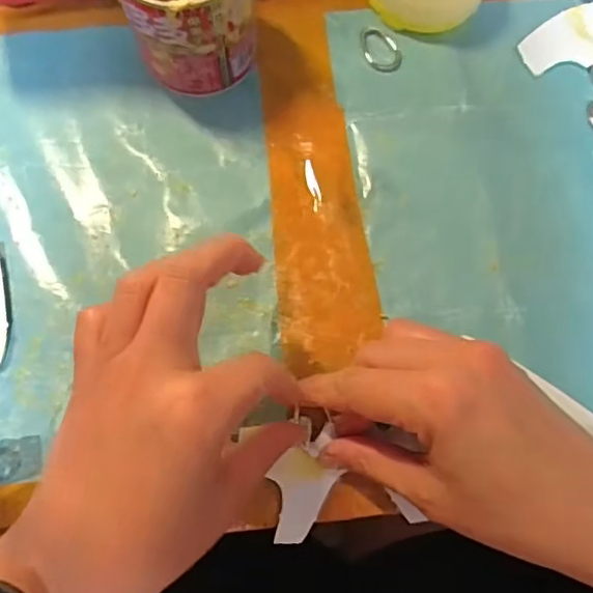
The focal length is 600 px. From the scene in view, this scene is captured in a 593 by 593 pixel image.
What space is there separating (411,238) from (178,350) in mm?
151

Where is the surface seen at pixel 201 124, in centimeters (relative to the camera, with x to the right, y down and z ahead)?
(-5.2, -9.3, 32.5)

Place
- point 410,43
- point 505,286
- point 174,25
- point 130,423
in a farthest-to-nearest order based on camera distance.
point 410,43 > point 505,286 > point 174,25 > point 130,423

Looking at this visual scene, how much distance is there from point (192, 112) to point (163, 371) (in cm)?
17.3

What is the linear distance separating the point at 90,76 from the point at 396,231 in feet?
0.617

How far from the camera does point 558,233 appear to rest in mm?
314

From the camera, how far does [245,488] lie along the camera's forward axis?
23.5 centimetres

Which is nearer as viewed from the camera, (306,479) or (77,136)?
(306,479)

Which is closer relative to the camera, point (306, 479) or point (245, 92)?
point (306, 479)

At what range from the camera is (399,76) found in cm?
33.7

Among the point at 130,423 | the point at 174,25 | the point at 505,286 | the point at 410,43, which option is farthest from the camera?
the point at 410,43

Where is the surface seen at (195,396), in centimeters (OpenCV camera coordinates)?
(-3.4, 3.4, 20.2)

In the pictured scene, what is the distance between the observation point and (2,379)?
29.1 cm

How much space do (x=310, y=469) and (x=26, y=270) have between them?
17.6 centimetres

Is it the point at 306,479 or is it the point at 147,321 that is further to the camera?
the point at 306,479

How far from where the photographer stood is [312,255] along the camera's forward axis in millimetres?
310

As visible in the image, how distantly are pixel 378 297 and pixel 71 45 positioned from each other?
221 millimetres

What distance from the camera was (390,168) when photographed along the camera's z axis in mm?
322

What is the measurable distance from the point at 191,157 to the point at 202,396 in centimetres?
16.0

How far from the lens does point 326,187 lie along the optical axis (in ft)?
1.047

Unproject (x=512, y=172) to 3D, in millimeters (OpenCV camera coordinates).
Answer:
(116, -66, 320)

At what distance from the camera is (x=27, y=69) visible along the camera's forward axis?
13.00 inches

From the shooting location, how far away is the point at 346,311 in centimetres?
30.4
